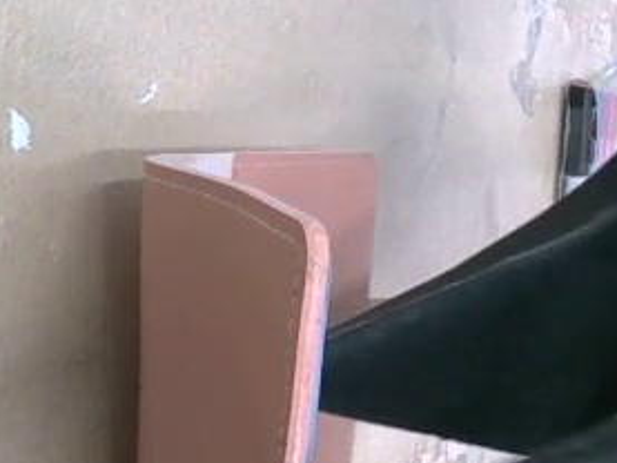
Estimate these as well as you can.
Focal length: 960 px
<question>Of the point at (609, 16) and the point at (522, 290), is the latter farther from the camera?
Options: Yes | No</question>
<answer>No</answer>
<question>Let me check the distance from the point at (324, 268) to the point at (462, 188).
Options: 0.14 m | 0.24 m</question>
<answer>0.24 m</answer>
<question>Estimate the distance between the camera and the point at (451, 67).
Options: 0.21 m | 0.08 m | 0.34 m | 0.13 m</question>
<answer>0.34 m</answer>
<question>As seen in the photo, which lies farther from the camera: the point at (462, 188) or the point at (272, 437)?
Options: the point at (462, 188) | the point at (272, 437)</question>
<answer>the point at (462, 188)</answer>
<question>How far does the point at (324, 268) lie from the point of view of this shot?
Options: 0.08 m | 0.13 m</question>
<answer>0.13 m</answer>
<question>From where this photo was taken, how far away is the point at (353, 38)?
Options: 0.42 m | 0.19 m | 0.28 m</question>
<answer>0.28 m</answer>
